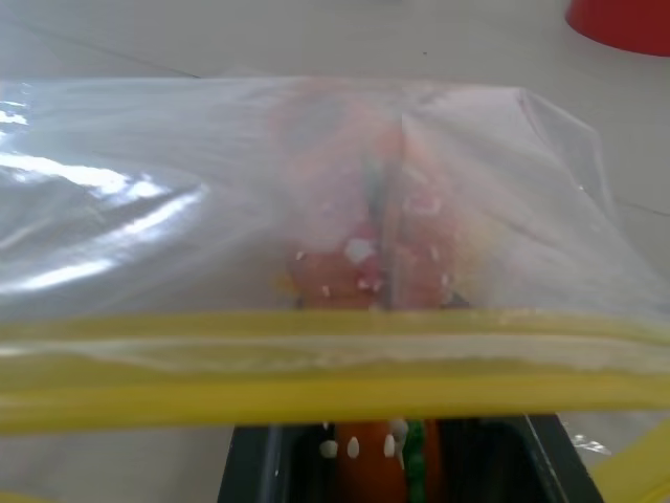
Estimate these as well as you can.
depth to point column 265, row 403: 7.0 cm.
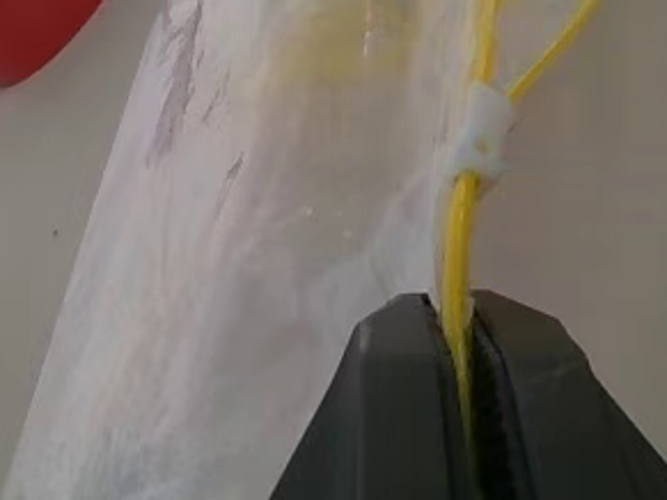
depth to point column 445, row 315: 8.9 cm.
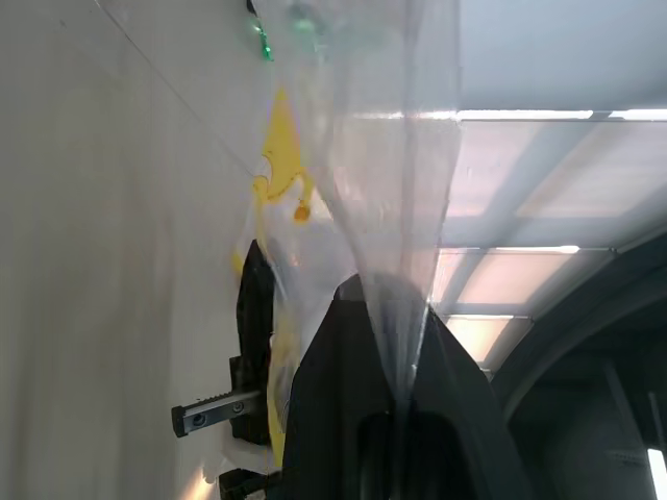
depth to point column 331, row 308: 7.3 cm.
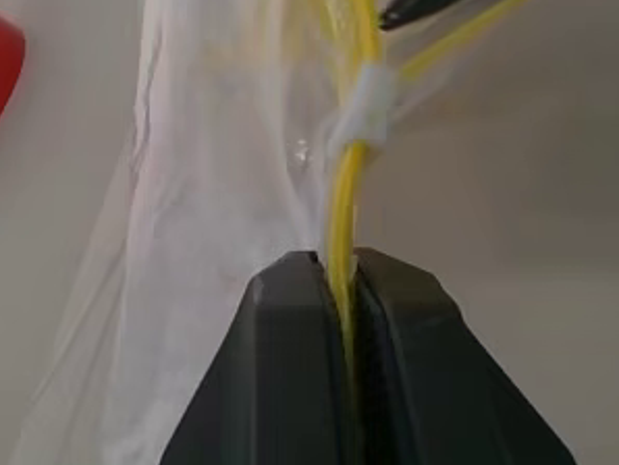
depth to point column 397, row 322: 7.5 cm.
